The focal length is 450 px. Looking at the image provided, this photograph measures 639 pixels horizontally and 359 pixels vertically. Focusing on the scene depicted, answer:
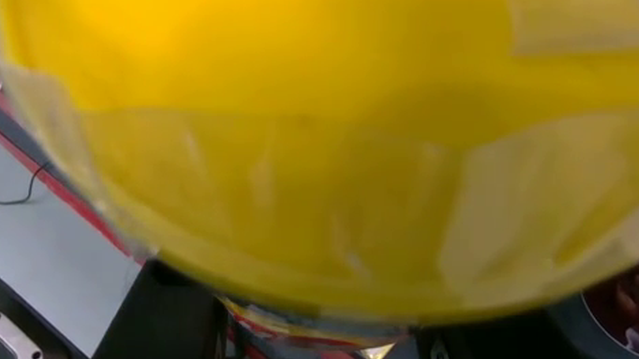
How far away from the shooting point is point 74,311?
3.794ft

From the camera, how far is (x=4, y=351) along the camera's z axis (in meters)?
0.375

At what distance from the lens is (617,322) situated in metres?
0.237

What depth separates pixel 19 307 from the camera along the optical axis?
40.5 cm

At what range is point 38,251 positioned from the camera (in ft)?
4.050

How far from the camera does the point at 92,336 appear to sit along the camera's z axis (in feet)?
3.713

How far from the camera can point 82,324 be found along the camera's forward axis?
114.2 centimetres

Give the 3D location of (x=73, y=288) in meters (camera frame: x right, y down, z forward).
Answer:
(-0.686, 0.305, 1.185)

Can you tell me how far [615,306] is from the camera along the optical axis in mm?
234

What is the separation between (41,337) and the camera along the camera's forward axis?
15.32 inches
